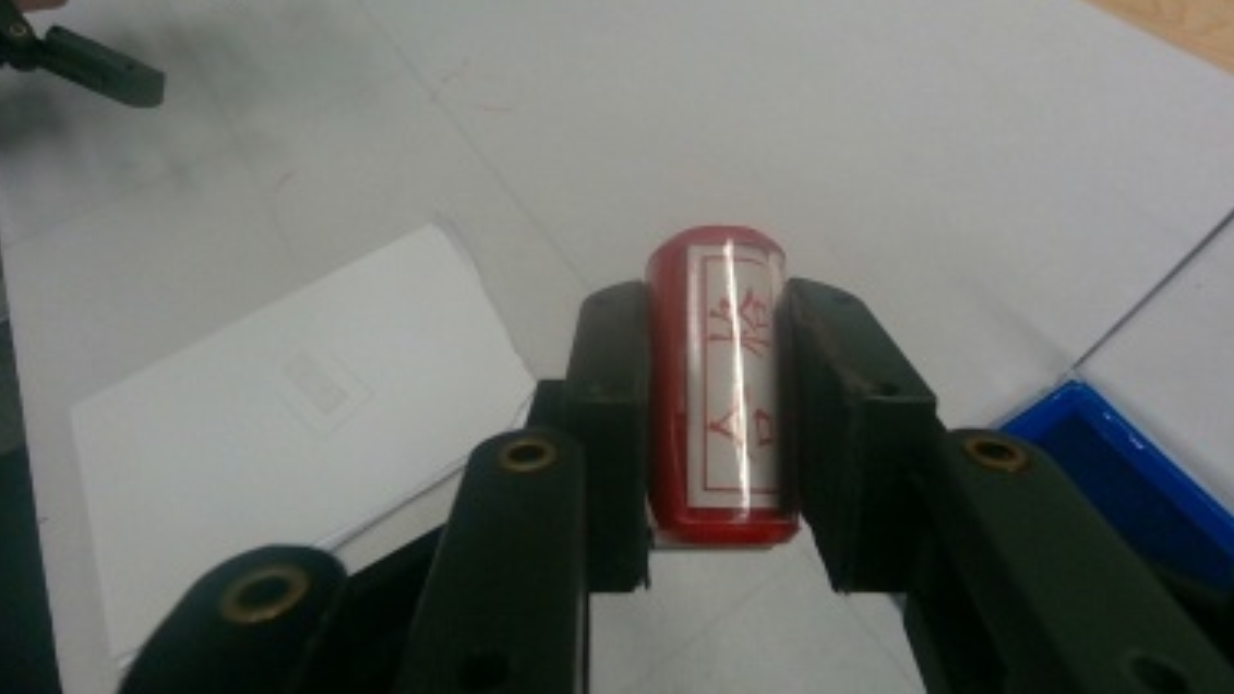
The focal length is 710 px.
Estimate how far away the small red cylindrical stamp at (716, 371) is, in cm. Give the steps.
Actual span ~ 4.4 cm
Edge pixels: (709, 227), (725, 544)
Span in pixels = sqrt((725 - 709)**2 + (544 - 227)**2) = 317 px
Distance = focal length * actual span / span in pixels = 710 * 4.4 / 317 = 9.9 cm
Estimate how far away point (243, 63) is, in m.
0.380
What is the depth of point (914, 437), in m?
0.074
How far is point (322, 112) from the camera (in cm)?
35.2
